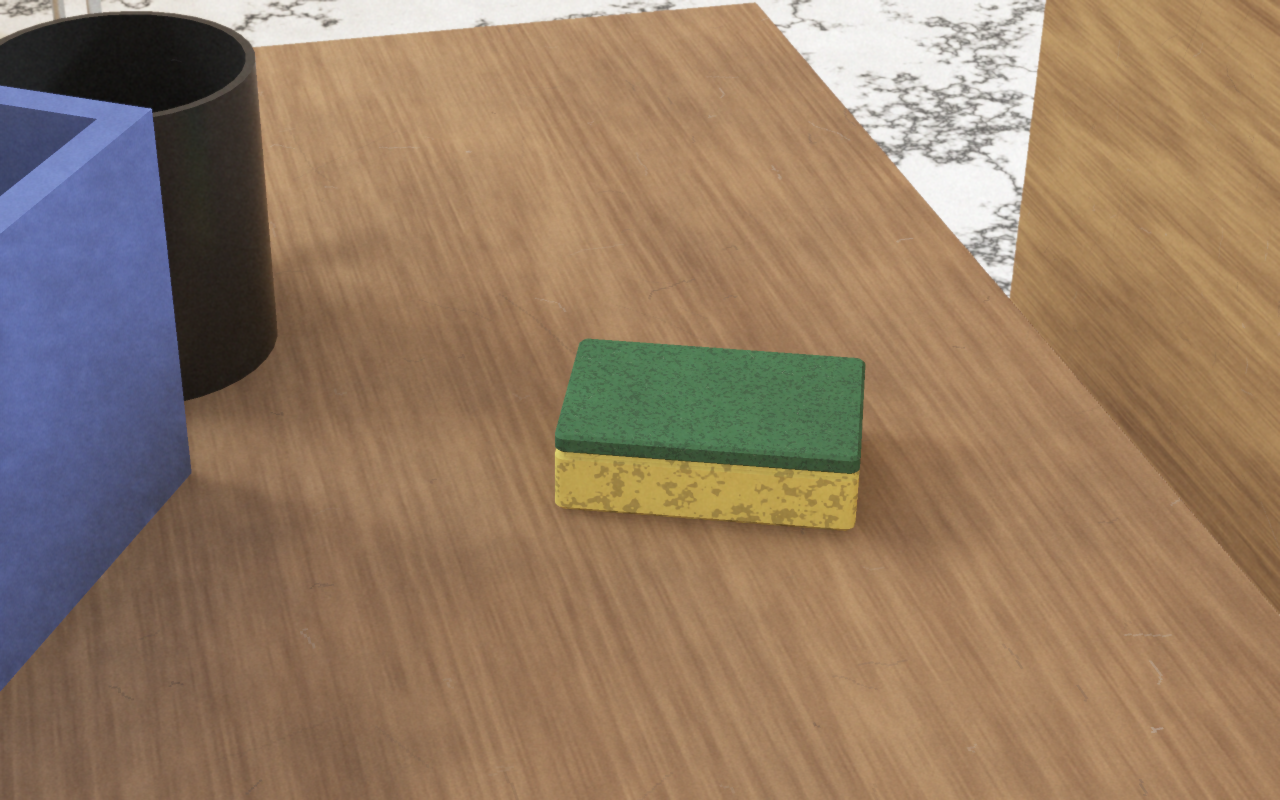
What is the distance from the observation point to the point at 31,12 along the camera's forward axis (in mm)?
2598

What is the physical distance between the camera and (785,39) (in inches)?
37.76

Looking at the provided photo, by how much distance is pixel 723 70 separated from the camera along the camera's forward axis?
0.929m

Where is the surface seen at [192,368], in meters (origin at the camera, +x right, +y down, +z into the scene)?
(-0.142, -0.010, 0.693)

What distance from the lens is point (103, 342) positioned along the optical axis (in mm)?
596

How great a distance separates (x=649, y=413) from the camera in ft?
2.120

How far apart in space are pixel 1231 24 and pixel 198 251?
1.460ft

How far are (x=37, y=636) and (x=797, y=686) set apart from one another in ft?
0.671

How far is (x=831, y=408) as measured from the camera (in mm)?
650

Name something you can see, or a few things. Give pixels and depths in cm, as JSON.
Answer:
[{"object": "sponge", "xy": [711, 434], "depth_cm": 63.7}]

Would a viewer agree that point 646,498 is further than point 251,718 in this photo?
Yes

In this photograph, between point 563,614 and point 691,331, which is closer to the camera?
point 563,614

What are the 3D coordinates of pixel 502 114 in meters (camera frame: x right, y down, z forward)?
(-0.056, -0.116, 0.887)

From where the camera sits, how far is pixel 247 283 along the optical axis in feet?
2.289

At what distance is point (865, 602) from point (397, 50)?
42.2cm

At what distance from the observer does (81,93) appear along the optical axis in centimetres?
72.1

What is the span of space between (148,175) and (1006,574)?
26.6cm

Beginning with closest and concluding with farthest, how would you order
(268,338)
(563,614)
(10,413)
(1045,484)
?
1. (10,413)
2. (563,614)
3. (1045,484)
4. (268,338)
